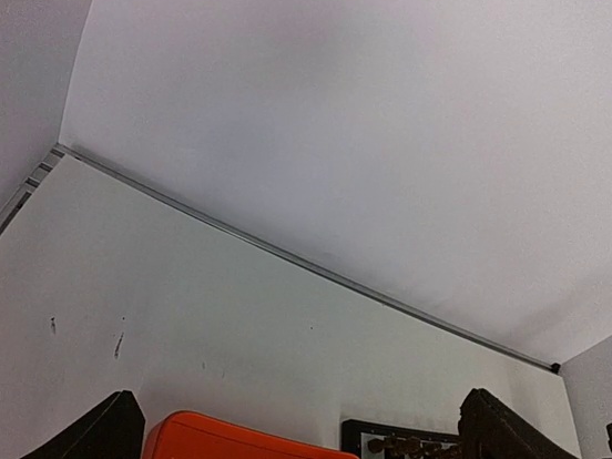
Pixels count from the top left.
**Need depth of pixel <254, 401> from the camera.**
Around 33.9 centimeters.

**farther from camera: pixel <568, 258> or pixel <436, 157>?**
Pixel <568, 258>, I'd say.

**Give the depth of pixel <396, 452> relative to the camera.**
The camera is 35.6 centimeters from pixel <396, 452>.

**Tell which is farther away: pixel <215, 325> or pixel <46, 267>.**
My answer is pixel <215, 325>.

**Check whether the distance from the camera to pixel <342, 4> is below 50 centimeters.**
Yes

**Estimate, in the real 3D scene, the distance from pixel <46, 267> to pixel <342, 4>.**
36.4 centimeters or so.

**Say how far pixel <254, 401> is from pixel <215, 325>.**
I'd say 8.7 centimeters.

